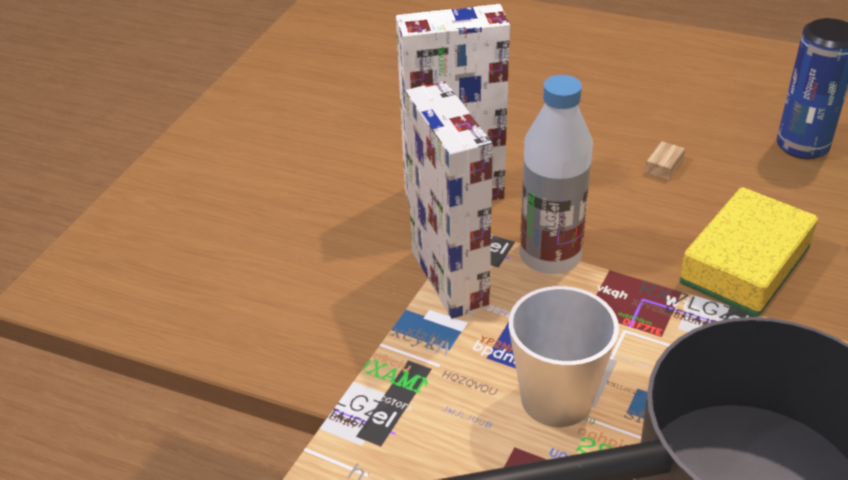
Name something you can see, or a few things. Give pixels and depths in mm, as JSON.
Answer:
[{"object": "sponge", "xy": [748, 251], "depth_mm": 871}, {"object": "bottle", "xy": [556, 180], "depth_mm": 841}]

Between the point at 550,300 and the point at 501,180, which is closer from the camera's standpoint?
the point at 550,300

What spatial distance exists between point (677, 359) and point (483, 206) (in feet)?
0.62

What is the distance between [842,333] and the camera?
847 mm

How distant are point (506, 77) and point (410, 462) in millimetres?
350

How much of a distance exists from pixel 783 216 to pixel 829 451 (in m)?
0.23

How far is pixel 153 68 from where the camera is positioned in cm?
289.3

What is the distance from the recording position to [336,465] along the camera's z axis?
76.0 cm

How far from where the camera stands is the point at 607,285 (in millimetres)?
897

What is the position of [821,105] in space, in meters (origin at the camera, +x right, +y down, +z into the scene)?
(0.382, -0.129, 0.981)

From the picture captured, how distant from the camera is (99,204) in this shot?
3.294 feet

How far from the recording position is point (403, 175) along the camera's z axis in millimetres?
1026

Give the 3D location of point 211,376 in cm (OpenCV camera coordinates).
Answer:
(-17.3, 11.1, 83.0)

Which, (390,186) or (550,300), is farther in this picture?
(390,186)

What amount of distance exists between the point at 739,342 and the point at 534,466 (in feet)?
0.70

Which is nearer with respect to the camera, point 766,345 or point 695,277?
point 766,345

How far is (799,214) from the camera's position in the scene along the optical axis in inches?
35.68

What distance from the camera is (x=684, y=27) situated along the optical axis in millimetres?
1233
